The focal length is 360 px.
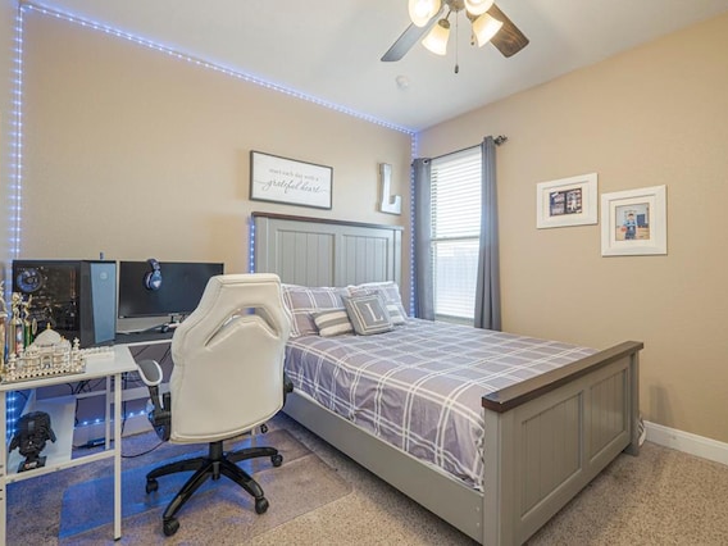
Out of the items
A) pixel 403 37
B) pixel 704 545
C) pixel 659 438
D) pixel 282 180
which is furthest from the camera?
pixel 282 180

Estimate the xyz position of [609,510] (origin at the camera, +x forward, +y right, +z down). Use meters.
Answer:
(1.76, 1.24, 1.20)

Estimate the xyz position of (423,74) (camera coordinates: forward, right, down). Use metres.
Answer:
(3.17, 0.54, -1.76)

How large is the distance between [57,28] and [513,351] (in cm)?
376

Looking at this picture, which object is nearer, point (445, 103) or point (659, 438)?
point (659, 438)

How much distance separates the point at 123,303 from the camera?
258 cm

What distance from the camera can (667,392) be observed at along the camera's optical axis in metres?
2.49

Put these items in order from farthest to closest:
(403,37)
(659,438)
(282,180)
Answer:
(282,180), (659,438), (403,37)

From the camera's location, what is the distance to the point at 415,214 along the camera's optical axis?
173 inches

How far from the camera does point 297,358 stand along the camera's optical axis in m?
2.60

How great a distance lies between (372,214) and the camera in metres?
4.17

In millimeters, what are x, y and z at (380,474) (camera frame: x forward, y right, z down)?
(1870, 87, 1055)

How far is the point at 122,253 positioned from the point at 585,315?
367cm

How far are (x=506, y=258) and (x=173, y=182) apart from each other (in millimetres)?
3039

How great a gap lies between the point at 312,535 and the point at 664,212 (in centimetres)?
302

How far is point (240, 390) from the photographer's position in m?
1.73

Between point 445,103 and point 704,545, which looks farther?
point 445,103

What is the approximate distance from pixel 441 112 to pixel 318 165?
4.83 ft

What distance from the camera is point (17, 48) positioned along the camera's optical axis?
7.77 ft

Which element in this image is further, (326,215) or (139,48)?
(326,215)

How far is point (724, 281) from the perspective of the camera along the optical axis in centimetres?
226

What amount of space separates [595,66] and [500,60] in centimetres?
78

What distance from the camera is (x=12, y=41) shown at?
2289 mm
